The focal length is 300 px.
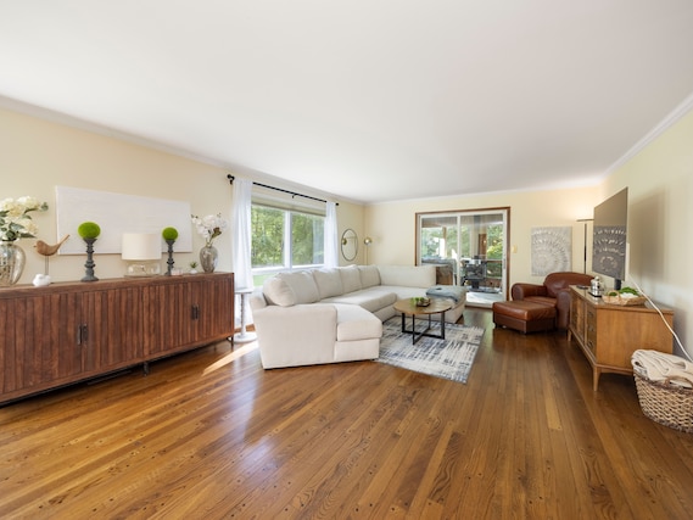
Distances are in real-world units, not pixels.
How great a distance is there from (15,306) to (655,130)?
223 inches

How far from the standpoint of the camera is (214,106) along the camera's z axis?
2.37m

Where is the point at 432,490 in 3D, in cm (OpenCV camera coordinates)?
(44, 119, 154)

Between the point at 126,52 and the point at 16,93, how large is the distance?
1287mm

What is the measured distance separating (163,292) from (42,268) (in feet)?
3.10

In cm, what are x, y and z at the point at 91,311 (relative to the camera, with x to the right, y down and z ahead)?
(-218, 44, 250)

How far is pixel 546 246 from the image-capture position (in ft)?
17.9

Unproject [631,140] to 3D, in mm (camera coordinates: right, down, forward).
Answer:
(3004, -1261, 3195)

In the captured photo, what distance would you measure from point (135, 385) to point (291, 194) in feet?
11.6

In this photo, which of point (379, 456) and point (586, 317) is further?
point (586, 317)

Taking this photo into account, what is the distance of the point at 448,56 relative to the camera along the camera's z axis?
1763 mm

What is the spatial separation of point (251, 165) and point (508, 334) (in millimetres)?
4310

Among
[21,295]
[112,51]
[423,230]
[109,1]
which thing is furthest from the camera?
[423,230]

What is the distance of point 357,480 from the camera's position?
5.26 feet

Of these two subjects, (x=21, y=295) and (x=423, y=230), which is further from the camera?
(x=423, y=230)

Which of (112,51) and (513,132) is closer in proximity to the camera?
(112,51)

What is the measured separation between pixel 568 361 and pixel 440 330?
155 centimetres

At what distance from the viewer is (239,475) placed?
1.63 meters

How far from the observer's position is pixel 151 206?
10.6 feet

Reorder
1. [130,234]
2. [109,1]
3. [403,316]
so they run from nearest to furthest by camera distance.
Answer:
[109,1], [130,234], [403,316]

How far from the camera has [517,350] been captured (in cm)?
366

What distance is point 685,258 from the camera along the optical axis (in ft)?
8.12

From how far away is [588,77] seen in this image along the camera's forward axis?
200cm
